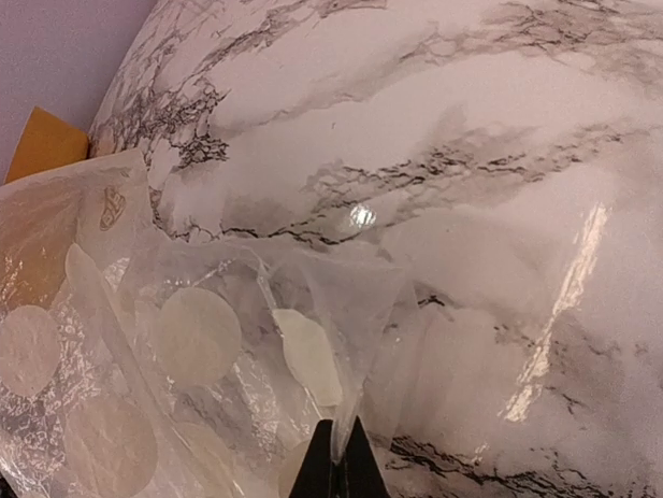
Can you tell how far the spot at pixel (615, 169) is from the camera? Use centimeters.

The depth is 8.3 cm.

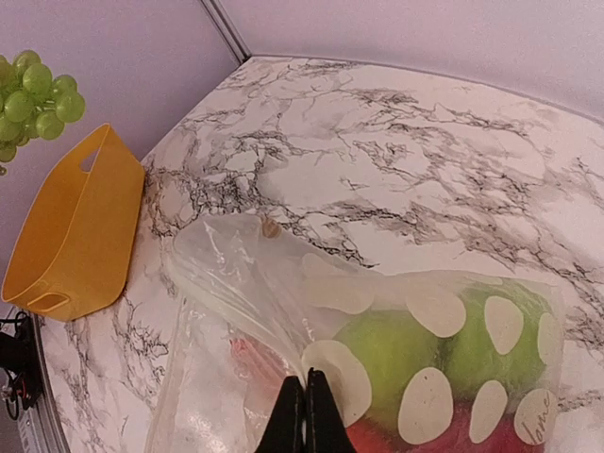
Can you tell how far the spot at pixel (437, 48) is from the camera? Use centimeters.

The depth is 37.1 cm.

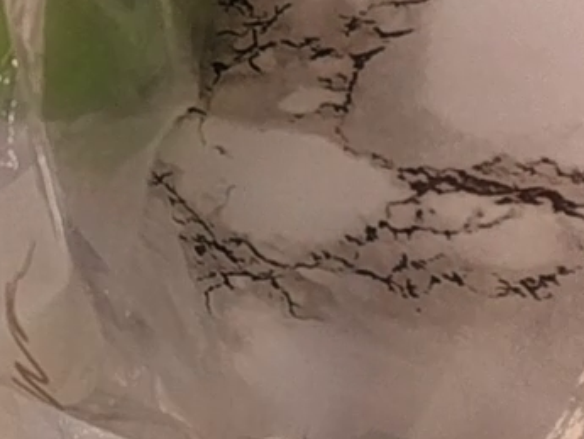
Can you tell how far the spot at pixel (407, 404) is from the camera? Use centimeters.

The depth is 9.7 cm.

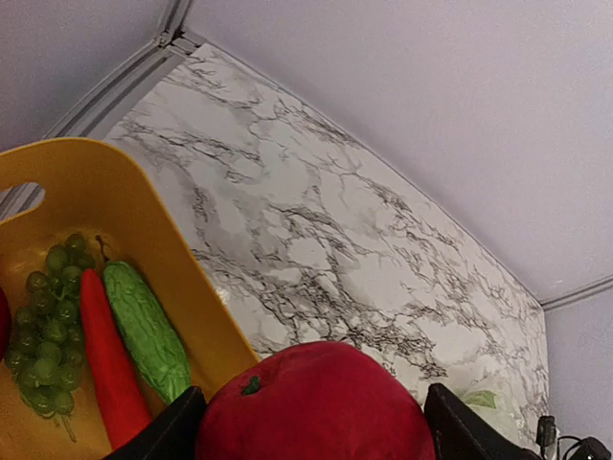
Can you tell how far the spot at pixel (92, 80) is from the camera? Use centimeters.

The depth is 31.5 cm.

